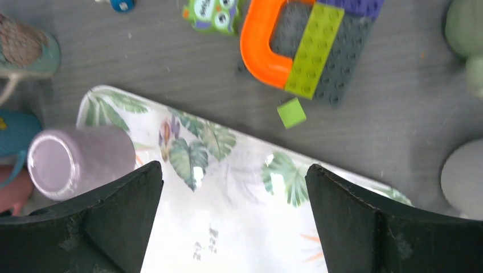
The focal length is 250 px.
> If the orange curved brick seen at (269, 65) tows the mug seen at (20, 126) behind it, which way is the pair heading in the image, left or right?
right
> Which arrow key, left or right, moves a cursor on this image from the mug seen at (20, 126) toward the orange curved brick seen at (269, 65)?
right
